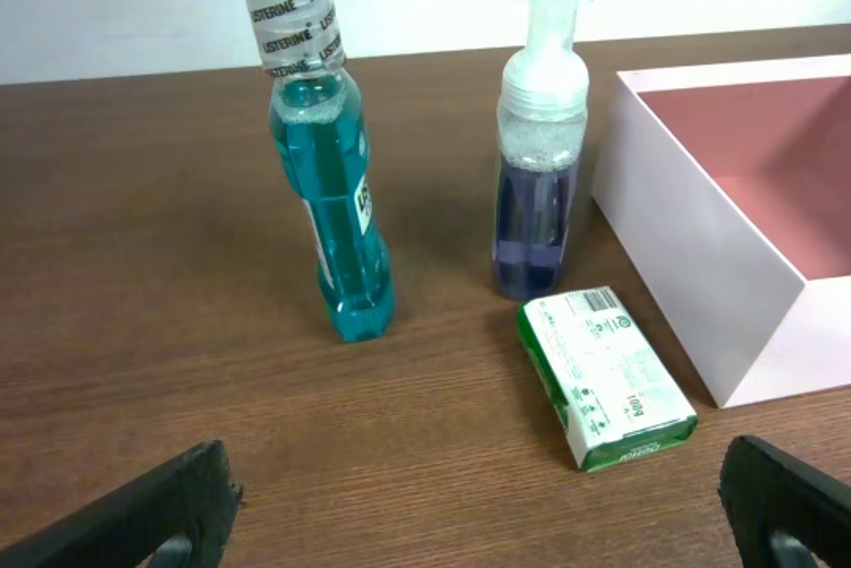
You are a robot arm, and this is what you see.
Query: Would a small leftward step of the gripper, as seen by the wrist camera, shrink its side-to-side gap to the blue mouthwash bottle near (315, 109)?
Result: yes
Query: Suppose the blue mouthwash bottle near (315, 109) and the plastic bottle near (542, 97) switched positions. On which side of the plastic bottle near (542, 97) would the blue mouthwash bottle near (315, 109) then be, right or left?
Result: right
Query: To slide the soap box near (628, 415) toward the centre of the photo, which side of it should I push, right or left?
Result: right
